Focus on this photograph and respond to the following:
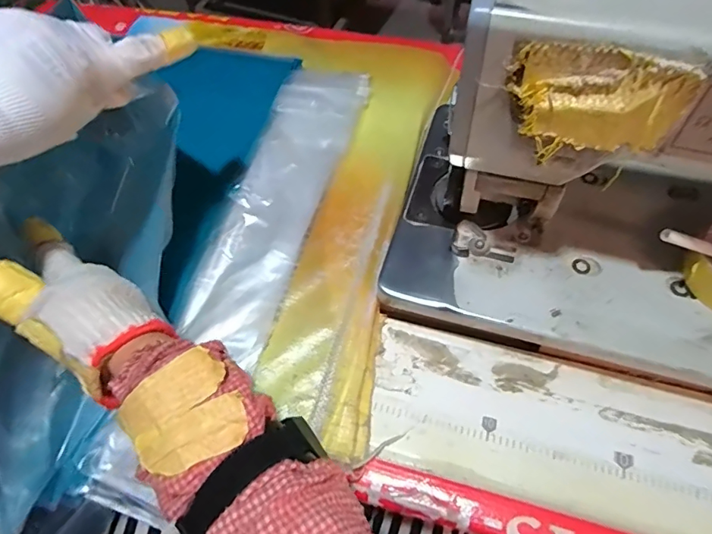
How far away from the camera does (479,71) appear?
0.264 metres

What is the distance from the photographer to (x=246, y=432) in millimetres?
267

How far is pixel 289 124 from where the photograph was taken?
0.501 meters

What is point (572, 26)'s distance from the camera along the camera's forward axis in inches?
9.14

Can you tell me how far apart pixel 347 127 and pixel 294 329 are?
0.225 meters

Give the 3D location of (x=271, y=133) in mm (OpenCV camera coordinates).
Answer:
(-88, -139, 496)

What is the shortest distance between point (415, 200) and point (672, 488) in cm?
29.9

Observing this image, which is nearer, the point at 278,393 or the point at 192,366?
the point at 192,366

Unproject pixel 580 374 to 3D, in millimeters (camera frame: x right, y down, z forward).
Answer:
(188, 90, 392)

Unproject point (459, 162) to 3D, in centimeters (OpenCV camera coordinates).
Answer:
(7.3, -7.4, 33.3)

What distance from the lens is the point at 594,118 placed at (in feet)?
0.826

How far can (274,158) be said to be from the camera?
1.581ft

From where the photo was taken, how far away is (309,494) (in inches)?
9.83

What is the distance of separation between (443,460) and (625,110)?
0.878 feet

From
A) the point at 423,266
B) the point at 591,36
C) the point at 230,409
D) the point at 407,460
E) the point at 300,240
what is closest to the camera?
the point at 591,36

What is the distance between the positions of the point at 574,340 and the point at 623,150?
0.150 m

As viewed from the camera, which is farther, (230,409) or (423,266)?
(423,266)

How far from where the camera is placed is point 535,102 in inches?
10.13

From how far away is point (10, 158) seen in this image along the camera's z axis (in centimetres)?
27.4

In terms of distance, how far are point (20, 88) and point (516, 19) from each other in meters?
0.267

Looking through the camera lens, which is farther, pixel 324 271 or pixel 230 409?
pixel 324 271

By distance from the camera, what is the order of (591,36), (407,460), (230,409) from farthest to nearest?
(407,460) → (230,409) → (591,36)
